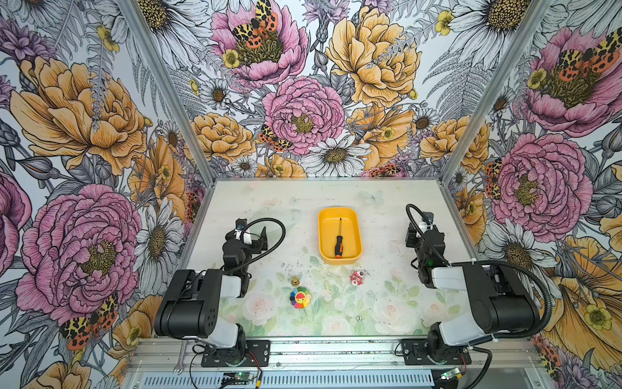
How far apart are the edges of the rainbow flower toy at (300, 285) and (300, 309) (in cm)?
7.7
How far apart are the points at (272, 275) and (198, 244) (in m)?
0.347
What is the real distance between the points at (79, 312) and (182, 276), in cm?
32.2
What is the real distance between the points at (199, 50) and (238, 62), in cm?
12.7
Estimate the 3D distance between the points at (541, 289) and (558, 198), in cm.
41.5
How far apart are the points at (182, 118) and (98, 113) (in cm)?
36.8
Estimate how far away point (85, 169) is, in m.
0.598
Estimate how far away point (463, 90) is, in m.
0.939
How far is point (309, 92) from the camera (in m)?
0.948
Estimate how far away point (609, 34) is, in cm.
56.9
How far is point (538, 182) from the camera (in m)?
0.752
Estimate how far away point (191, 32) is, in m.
0.792
